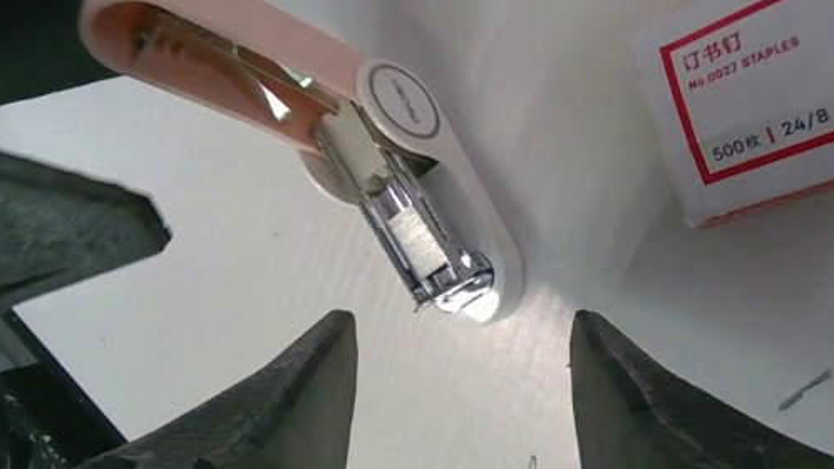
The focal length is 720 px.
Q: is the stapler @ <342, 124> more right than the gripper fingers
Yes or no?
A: no
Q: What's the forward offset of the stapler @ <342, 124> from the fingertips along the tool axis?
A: 4.6cm
